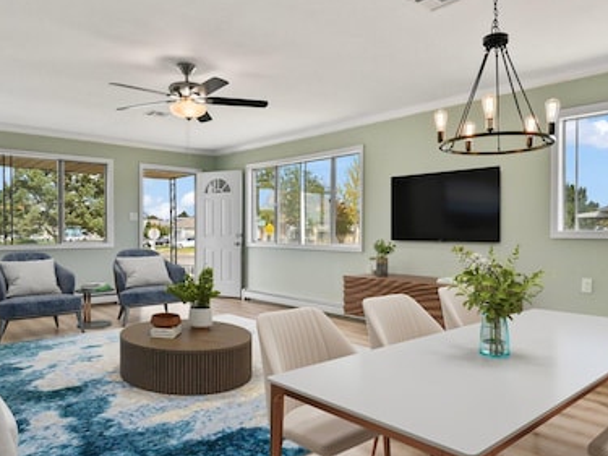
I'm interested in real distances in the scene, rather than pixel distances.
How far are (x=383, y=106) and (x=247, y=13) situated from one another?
8.85 feet

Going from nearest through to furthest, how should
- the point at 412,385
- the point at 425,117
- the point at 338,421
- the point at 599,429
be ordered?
the point at 412,385
the point at 338,421
the point at 599,429
the point at 425,117

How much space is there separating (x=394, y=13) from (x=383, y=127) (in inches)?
111

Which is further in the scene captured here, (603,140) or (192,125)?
(192,125)

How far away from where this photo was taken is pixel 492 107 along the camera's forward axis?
2607mm

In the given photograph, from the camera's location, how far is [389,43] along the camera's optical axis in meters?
3.82

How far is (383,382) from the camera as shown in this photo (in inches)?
64.6

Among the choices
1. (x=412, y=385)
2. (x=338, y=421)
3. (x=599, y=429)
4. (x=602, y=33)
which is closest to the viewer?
(x=412, y=385)

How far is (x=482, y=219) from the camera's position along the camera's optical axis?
5.00m

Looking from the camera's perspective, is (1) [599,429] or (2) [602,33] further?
(2) [602,33]

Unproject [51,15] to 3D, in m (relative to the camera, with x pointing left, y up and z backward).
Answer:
(1.64, 1.38, -3.44)

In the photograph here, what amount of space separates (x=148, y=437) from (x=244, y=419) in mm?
558

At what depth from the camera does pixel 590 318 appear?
263 centimetres

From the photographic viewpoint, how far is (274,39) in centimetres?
381

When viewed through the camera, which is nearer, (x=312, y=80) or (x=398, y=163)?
(x=312, y=80)

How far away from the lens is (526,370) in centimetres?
173

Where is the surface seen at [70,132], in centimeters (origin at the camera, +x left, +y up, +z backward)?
(328, 134, -740)

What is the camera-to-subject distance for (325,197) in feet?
23.0

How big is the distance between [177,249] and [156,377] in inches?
266

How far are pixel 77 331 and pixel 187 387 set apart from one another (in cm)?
274

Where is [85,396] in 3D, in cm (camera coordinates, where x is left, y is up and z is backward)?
(151, -118, -355)

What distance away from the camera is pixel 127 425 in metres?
3.02

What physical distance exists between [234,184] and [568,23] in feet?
18.5
